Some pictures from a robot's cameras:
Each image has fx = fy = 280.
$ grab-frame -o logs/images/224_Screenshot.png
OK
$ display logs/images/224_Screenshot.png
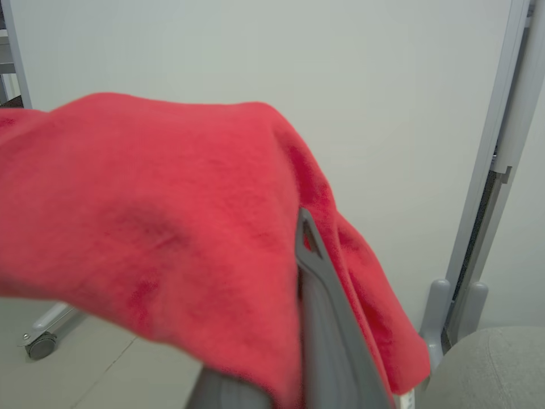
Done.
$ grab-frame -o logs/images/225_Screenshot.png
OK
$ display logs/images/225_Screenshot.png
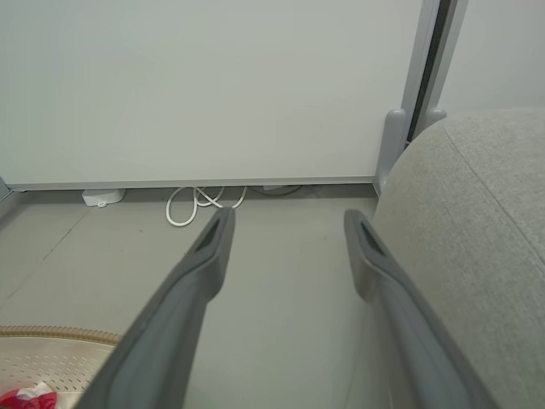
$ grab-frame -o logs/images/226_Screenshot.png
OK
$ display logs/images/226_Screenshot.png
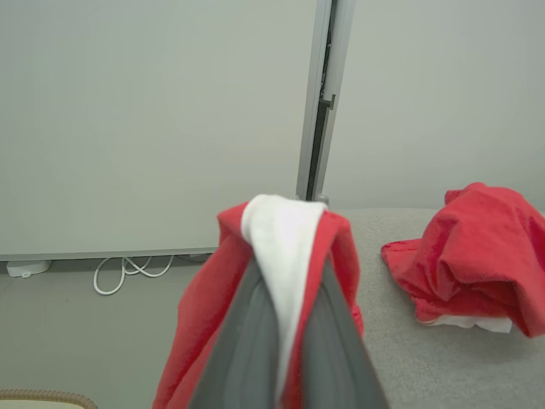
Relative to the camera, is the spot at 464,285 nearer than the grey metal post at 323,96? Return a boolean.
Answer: True
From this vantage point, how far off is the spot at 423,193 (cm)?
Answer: ~78.0 cm
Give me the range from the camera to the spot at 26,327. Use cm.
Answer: ~63.4 cm
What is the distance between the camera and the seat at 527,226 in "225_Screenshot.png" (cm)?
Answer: ~15.1 cm
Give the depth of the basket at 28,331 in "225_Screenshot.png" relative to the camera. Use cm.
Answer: ~31.9 cm
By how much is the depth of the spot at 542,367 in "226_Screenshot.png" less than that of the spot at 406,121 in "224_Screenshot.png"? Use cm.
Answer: 28.4 cm
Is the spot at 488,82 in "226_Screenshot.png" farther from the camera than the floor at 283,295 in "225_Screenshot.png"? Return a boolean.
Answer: True
